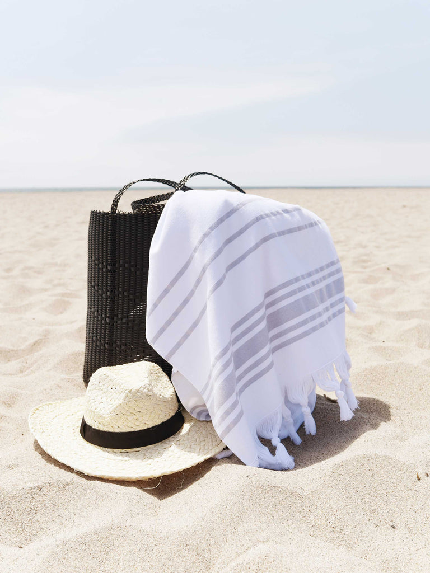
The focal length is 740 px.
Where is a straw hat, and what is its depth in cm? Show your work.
Location: (125, 427)
Endpoints: (28, 422), (216, 433)
Span in the image = sqrt((216 - 28)^2 + (433 - 422)^2) = 188 px
Real span: about 35.6 cm
Distance = focal length * real span / span in the image = 740 * 35.6 / 188 = 140.1 cm
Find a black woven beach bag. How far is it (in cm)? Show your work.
Location: (121, 282)
Endpoints: (111, 365), (133, 181)
Span in the image = sqrt((133 - 111)^2 + (365 - 181)^2) = 185 px
Real span: about 41.2 cm
Distance = focal length * real span / span in the image = 740 * 41.2 / 185 = 164.8 cm
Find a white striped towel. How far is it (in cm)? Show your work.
Location: (249, 315)
Endpoints: (215, 192), (288, 467)
Span in the image = sqrt((288 - 215)^2 + (467 - 192)^2) = 285 px
Real span: about 53.4 cm
Distance = focal length * real span / span in the image = 740 * 53.4 / 285 = 138.7 cm
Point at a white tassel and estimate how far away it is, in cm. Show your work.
Location: (272, 435)
Endpoints: (269, 415), (277, 469)
Span in the image = sqrt((277 - 269)^2 + (469 - 415)^2) = 55 px
Real span: about 9.9 cm
Distance = focal length * real span / span in the image = 740 * 9.9 / 55 = 133.2 cm
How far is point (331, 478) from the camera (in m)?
1.261
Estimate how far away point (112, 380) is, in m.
1.424
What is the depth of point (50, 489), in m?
1.270
